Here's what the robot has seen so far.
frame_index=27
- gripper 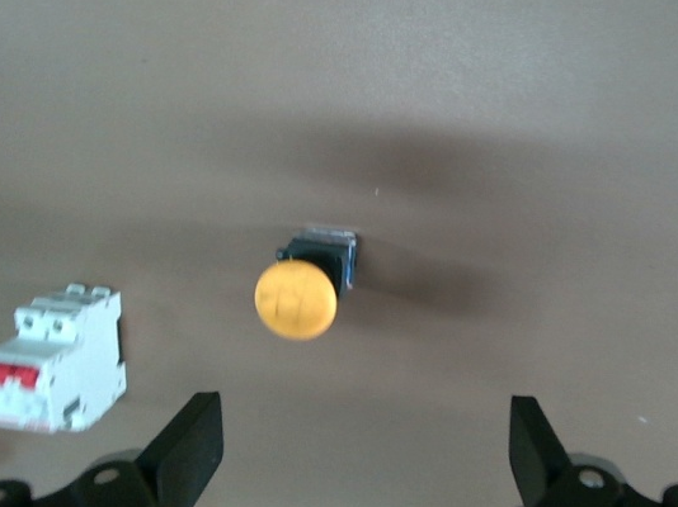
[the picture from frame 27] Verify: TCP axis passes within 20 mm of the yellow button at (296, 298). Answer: No.
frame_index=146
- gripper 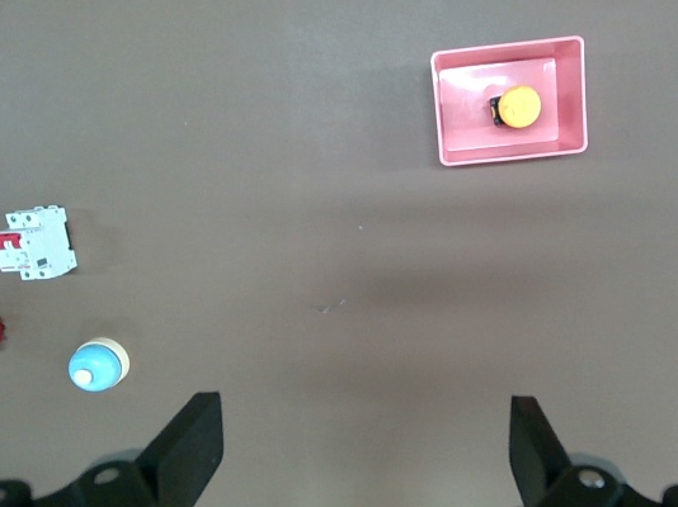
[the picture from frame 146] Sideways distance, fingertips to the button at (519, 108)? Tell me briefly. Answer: About 123 mm right.
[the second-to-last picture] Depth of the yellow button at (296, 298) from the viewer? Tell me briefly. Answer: The depth is 230 mm.
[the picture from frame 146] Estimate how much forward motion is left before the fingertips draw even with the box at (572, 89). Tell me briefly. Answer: Roughly 345 mm.
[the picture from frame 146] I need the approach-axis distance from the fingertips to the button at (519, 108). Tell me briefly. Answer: Roughly 311 mm.
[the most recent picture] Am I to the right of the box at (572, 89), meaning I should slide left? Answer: No.
